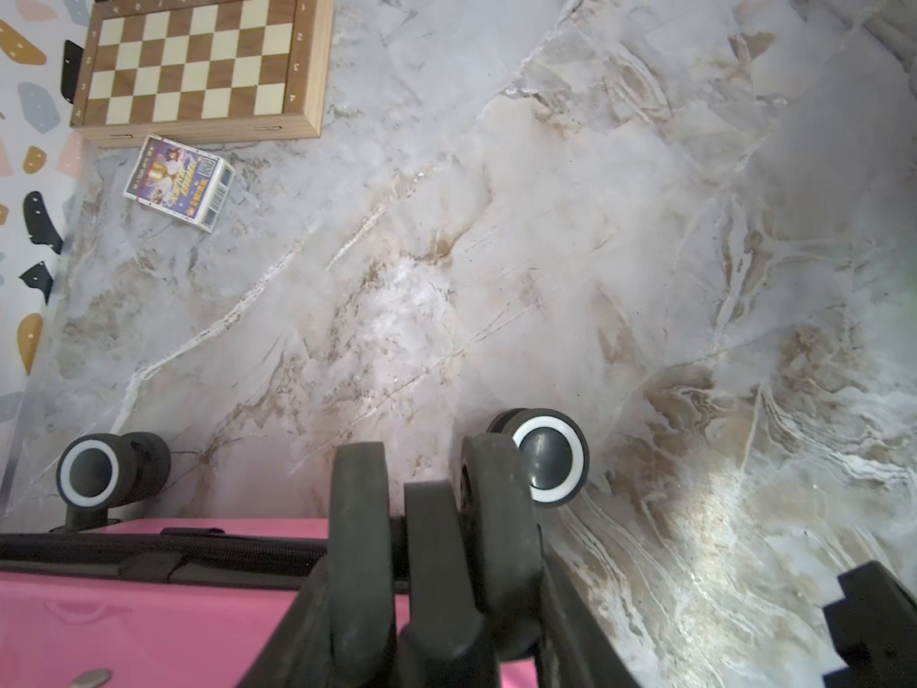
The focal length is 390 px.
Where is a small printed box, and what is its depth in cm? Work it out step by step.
Pixel: (180, 178)
Opposite edges: (167, 213), (194, 148)
Apparent size = √((194 - 167)² + (213 - 148)²) = 70 px
Actual size ≈ 5.8 cm
Depth = focal length × actual size / apparent size = 390 × 5.8 / 70 = 32.3 cm
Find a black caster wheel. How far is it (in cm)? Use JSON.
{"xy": [551, 442], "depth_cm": 23.5}
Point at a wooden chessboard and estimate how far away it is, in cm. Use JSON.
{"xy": [192, 70], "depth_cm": 33.3}
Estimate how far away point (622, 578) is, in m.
0.25
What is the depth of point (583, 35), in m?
0.30
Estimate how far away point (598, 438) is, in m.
0.27
